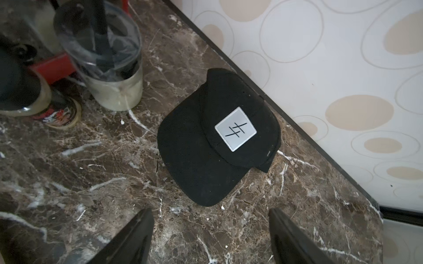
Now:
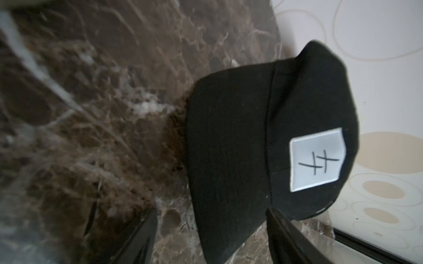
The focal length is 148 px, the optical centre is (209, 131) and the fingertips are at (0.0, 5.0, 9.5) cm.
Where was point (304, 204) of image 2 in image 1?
[250, 154]
